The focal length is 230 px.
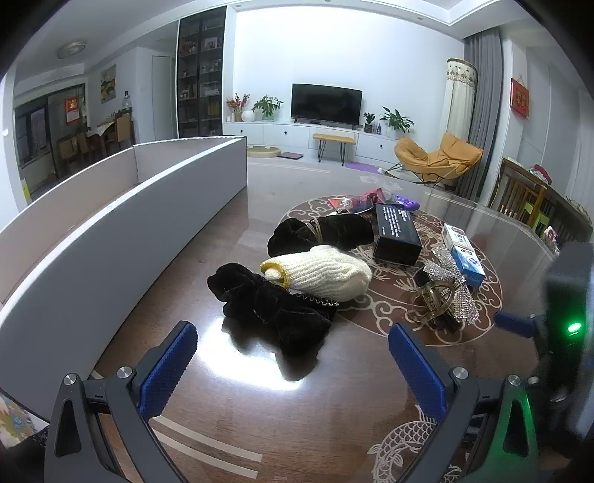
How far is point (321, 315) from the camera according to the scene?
6.51 inches

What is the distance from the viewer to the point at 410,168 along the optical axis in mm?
1726

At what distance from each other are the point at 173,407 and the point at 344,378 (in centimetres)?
13.4

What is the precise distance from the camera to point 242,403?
0.14 m

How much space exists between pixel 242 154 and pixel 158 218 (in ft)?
0.78

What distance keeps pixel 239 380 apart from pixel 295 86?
10.535ft

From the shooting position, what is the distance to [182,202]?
0.25 meters

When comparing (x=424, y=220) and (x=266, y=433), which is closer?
(x=266, y=433)

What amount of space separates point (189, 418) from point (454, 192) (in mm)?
3044

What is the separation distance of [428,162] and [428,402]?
7.812 feet

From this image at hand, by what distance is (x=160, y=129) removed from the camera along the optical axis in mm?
3330

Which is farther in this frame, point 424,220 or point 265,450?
point 424,220

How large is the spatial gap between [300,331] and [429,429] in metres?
0.14

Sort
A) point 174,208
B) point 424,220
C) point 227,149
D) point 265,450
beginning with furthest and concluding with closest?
point 424,220 > point 227,149 > point 174,208 > point 265,450

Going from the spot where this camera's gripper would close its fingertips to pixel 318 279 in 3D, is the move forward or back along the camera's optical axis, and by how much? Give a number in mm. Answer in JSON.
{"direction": "forward", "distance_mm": 44}

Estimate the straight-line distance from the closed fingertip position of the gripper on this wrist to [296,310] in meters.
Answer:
0.03

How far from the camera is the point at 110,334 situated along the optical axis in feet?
0.50

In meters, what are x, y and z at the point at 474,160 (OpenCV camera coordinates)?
(1.772, -0.933, 1.524)

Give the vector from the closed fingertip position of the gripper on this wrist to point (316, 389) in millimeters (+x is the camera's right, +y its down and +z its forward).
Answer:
(19, 64, 20)

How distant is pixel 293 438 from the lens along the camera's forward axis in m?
0.12

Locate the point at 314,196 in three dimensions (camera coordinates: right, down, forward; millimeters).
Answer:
(43, -113, 415)

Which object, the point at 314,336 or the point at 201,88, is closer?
the point at 314,336

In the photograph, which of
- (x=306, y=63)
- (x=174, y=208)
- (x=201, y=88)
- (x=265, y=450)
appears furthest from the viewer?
(x=201, y=88)

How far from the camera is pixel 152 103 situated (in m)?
3.04

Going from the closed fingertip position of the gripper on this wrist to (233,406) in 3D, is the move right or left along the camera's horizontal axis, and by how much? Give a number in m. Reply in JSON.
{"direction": "left", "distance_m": 0.041}

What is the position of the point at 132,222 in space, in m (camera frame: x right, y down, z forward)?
(-0.145, -0.032, 0.171)

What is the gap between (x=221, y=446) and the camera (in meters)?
0.11
